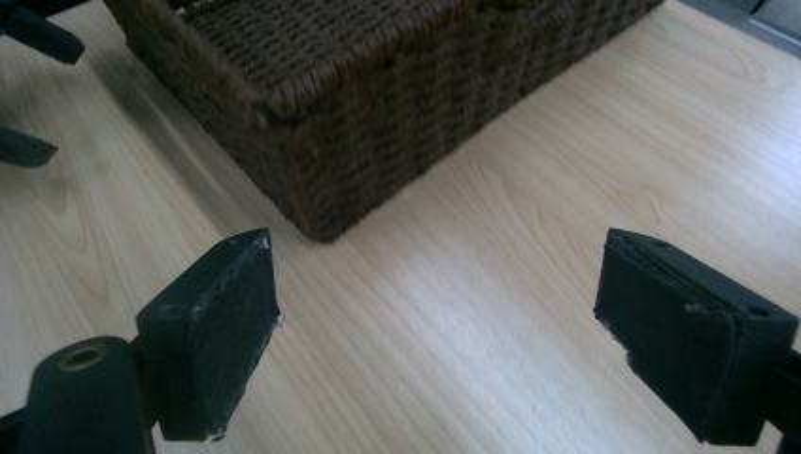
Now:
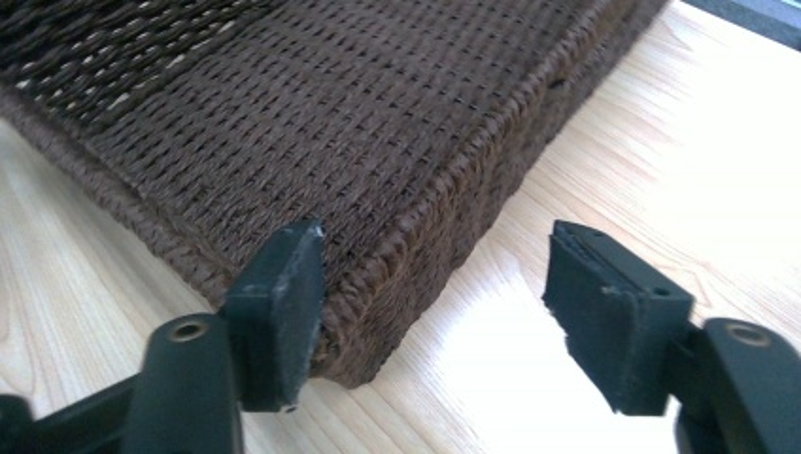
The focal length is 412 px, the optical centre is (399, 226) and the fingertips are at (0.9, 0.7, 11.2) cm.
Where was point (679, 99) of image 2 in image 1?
[673, 80]
